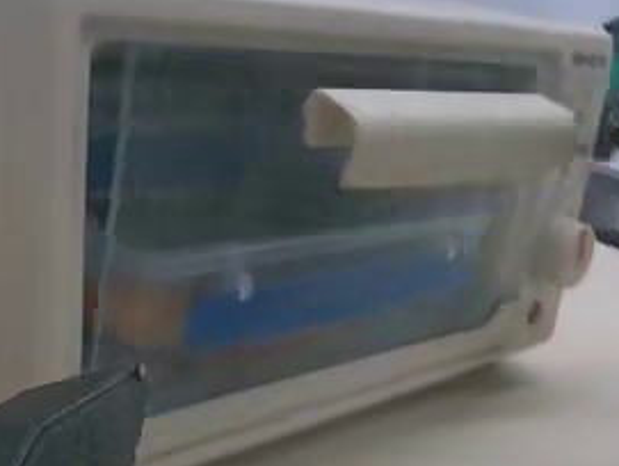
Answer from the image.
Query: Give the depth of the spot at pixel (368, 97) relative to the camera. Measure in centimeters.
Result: 31.0 centimeters
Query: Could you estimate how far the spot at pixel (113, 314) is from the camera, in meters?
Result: 0.287 meters
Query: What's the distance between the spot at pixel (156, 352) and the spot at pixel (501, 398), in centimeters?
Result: 20.0 centimeters
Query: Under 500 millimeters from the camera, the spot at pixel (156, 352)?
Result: Yes
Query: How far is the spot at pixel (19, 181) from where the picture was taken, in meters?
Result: 0.256 meters
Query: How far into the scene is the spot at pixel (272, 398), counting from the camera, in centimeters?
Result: 34.5 centimeters
